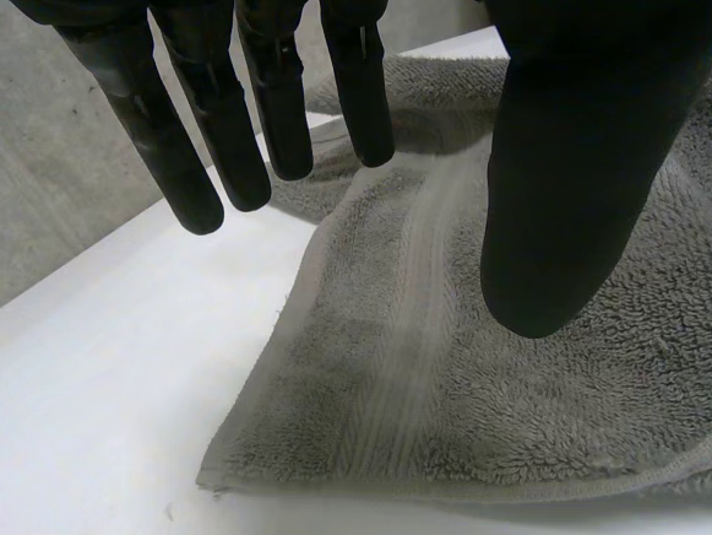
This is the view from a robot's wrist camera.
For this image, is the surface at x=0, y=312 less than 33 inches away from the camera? Yep
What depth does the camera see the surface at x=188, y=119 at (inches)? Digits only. 28.9
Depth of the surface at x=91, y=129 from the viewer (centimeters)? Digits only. 63.8
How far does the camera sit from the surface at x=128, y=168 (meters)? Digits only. 0.677
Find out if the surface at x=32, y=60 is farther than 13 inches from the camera Yep
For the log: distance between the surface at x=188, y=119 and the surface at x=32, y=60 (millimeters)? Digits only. 206
